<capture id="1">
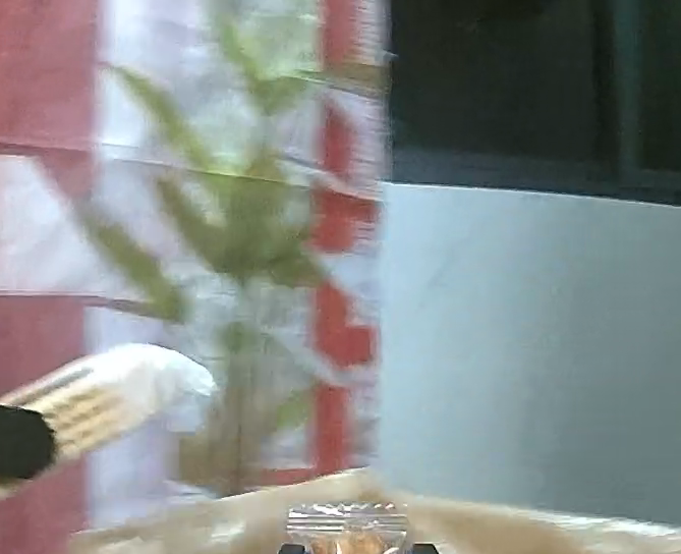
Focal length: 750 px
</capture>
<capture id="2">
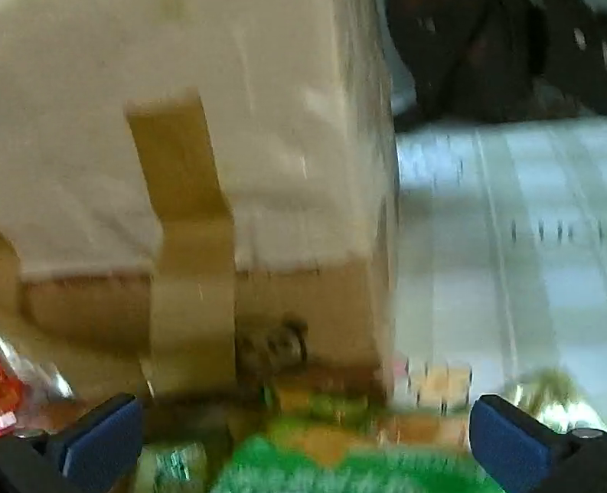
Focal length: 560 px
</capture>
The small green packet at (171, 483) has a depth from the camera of 0.23 metres.
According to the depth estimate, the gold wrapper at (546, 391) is 0.24 metres from the camera.
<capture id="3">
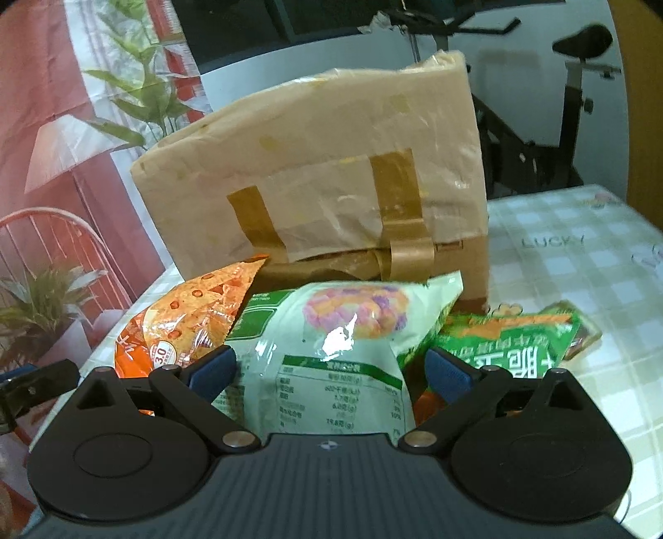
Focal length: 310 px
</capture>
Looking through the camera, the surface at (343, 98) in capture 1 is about 0.88 metres away.
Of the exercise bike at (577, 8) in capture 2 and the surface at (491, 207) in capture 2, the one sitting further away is the exercise bike at (577, 8) in capture 2.
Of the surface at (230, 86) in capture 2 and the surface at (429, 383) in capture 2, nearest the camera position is the surface at (230, 86) in capture 2.
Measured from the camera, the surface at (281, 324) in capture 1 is 0.81 metres away.
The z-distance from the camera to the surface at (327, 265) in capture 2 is 0.21 metres.
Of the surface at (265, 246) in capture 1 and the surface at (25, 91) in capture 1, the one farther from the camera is the surface at (265, 246) in capture 1.
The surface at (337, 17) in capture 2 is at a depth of 0.16 metres.
